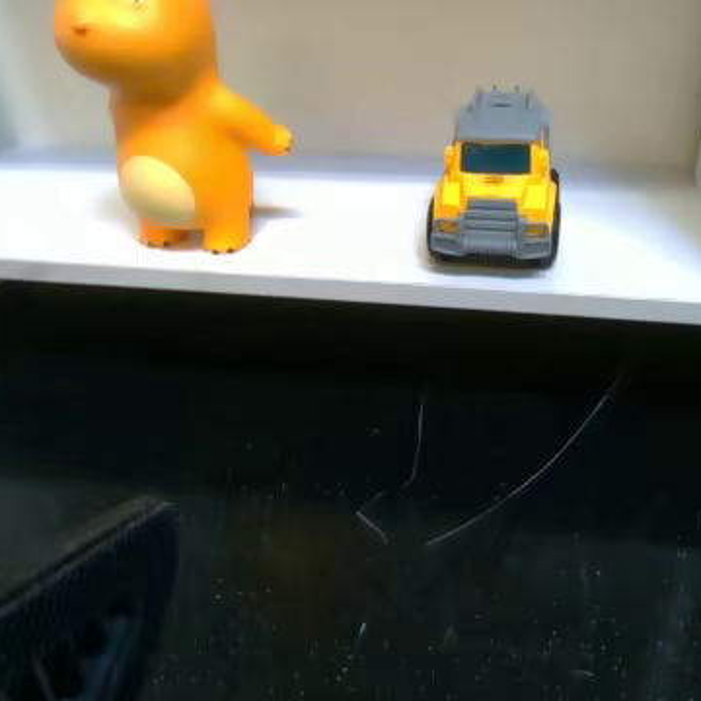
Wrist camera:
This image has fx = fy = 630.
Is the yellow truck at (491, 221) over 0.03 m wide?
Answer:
Yes
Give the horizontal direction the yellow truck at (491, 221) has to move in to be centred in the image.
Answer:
Left
